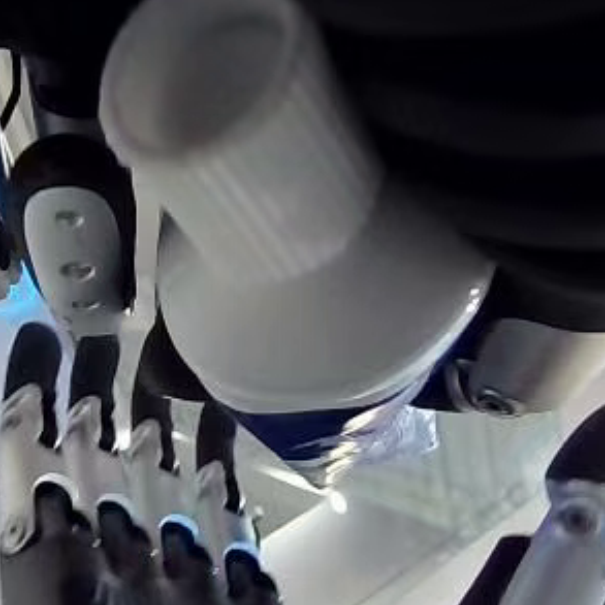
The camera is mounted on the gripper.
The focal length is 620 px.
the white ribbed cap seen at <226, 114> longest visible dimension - 3.0 centimetres
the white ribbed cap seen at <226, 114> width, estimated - 1.9 centimetres
